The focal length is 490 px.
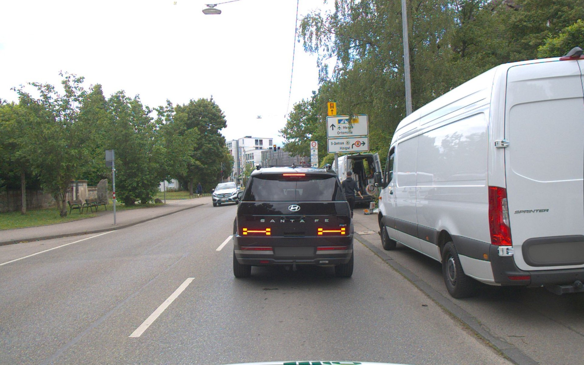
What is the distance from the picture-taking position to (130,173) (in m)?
33.0

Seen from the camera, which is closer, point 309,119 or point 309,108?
point 309,119

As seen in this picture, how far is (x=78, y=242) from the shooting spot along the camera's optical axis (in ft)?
48.8

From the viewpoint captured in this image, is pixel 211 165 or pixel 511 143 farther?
pixel 211 165

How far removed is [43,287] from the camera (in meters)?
7.65

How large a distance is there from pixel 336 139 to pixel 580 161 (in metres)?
19.2

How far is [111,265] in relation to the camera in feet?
30.7

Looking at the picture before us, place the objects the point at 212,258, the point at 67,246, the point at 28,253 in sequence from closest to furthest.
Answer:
1. the point at 212,258
2. the point at 28,253
3. the point at 67,246

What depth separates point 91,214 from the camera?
27.7 meters

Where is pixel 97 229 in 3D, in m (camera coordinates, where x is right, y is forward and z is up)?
(-7.58, 18.69, -1.80)

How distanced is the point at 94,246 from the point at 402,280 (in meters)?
8.97

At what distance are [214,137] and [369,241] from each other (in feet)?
161

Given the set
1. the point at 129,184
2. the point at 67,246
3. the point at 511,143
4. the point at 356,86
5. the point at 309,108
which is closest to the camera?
the point at 511,143

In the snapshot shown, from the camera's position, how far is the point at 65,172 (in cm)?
2242

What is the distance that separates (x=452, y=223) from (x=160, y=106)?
32296 millimetres

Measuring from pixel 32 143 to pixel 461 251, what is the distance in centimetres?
2595

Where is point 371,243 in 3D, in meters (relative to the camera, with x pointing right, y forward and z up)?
(1.80, 11.82, -1.46)

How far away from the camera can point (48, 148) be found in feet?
73.2

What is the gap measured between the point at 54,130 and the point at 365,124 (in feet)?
46.3

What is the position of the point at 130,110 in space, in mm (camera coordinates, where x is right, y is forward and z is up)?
(-11060, 32620, 4340)

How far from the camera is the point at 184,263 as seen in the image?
9209 millimetres

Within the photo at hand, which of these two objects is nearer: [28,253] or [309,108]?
[28,253]

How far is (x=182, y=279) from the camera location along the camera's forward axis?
757 cm
